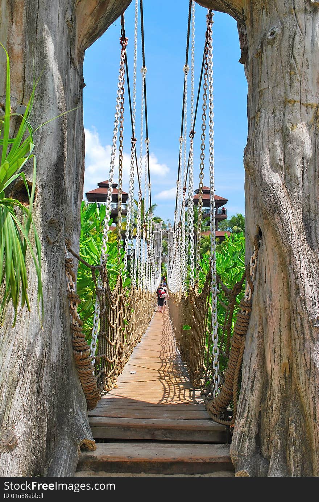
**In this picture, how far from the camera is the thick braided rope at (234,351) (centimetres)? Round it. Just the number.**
492

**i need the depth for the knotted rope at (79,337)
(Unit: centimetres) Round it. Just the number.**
492

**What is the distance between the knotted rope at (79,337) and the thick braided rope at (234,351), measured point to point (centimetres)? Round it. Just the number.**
135

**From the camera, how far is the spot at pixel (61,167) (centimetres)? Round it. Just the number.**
467

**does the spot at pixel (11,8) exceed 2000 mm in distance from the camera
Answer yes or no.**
Yes.

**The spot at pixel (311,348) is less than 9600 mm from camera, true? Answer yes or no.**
Yes.

